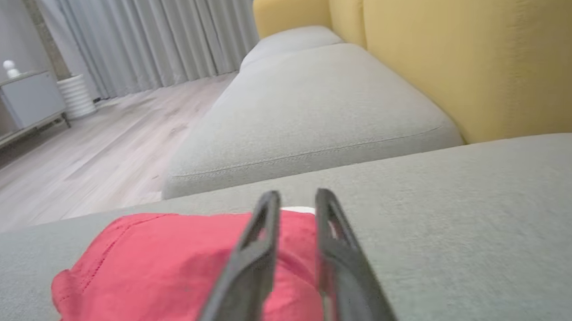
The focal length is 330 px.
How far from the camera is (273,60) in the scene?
52.30 inches

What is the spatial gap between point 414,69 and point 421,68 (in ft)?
0.17

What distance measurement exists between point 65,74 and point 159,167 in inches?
84.41

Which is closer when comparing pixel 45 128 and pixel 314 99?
pixel 314 99

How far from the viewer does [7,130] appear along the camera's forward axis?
2298mm

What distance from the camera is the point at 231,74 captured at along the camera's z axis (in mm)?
3514

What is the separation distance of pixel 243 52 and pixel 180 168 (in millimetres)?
3148

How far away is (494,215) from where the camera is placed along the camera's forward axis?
0.26m

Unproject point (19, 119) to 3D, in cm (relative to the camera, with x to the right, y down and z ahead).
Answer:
(-185.4, -28.5, 229.2)

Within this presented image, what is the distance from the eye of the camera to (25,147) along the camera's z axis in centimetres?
248.3

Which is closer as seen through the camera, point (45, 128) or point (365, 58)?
point (365, 58)

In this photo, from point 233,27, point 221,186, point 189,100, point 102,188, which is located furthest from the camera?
point 233,27

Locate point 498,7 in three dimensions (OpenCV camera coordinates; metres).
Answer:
(0.298, -0.215, 0.455)

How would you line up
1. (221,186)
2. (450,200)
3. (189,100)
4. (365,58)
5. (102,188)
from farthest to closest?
(189,100), (102,188), (365,58), (221,186), (450,200)

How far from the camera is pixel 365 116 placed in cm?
59.0

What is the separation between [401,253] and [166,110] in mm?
2622

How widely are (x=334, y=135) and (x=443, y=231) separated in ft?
1.09

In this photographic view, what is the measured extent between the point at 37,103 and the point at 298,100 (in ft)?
8.44

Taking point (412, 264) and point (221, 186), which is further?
point (221, 186)

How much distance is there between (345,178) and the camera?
1.214 ft

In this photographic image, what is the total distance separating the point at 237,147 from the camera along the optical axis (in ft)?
1.97

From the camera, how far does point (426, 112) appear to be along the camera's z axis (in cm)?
58.4

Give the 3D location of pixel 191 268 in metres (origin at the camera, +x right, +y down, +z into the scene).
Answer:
(-0.056, 0.065, 0.194)
